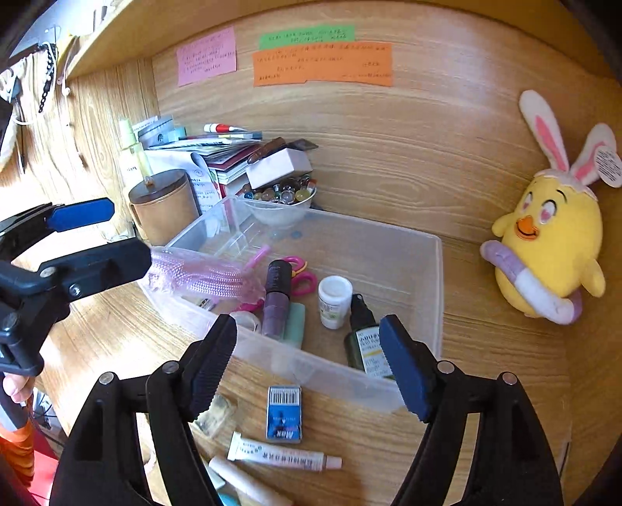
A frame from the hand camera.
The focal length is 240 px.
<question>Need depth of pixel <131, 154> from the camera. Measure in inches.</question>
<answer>I'd say 10.3 in.</answer>
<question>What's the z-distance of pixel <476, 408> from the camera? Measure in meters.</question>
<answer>Depth: 0.053 m.</answer>
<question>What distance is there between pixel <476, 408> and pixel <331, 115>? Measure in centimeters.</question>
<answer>Best guess: 35.2 cm.</answer>
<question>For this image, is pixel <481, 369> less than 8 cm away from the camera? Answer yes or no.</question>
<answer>No.</answer>
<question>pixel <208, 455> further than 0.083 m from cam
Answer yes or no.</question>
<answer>Yes.</answer>
